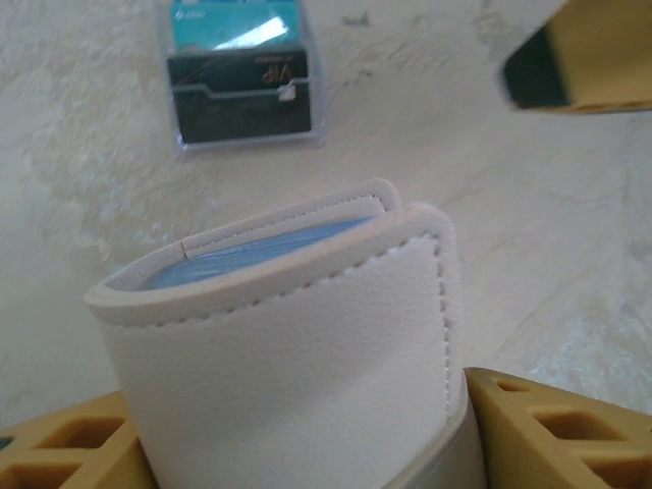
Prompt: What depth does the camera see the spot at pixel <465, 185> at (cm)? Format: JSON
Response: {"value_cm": 29.8}

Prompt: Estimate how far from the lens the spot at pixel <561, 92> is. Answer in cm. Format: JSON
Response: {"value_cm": 12.5}

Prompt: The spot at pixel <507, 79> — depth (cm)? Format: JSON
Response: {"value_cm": 12.9}

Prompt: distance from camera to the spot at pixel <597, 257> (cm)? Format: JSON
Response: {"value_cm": 28.2}

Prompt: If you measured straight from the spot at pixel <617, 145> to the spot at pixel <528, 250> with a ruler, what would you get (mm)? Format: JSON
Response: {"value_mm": 161}

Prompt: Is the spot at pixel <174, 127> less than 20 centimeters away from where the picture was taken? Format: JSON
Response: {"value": false}

